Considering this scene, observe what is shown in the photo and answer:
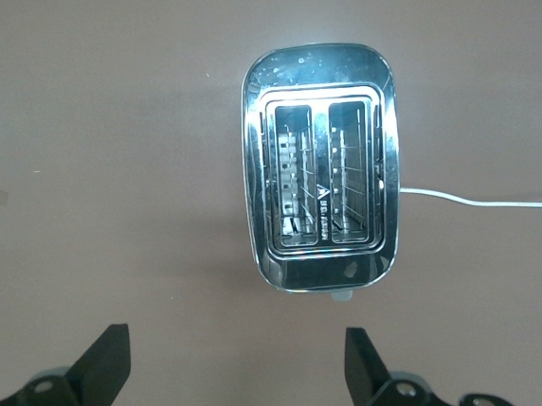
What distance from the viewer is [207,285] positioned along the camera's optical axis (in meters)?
0.570

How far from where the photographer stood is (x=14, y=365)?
582 mm

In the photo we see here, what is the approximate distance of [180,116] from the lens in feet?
1.749

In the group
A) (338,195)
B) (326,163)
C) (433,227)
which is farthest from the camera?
(433,227)

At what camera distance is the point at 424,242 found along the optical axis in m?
0.567

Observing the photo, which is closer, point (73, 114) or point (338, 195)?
point (338, 195)

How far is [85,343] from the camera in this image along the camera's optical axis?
0.580 meters

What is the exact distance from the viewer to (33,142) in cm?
53.4

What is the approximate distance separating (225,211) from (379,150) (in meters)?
0.264

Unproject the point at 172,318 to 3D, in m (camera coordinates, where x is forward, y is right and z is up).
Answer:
(0.577, -0.155, -0.183)

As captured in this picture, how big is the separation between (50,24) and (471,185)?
65.9 centimetres

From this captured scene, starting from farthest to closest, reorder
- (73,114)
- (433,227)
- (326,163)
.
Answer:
(433,227), (73,114), (326,163)

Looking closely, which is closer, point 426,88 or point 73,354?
point 426,88

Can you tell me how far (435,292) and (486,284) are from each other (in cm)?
8.2

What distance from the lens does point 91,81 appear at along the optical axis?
523 mm

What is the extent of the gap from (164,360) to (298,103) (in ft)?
1.520

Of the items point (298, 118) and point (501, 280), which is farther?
point (501, 280)

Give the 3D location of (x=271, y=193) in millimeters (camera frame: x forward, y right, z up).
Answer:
(370, 0, 10)

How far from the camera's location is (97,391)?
0.122 m

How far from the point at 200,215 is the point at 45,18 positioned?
14.03 inches

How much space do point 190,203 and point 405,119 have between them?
341 mm

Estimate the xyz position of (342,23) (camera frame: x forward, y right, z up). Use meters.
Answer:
(0.520, 0.102, 0.256)

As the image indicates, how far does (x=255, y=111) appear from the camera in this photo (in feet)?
1.178
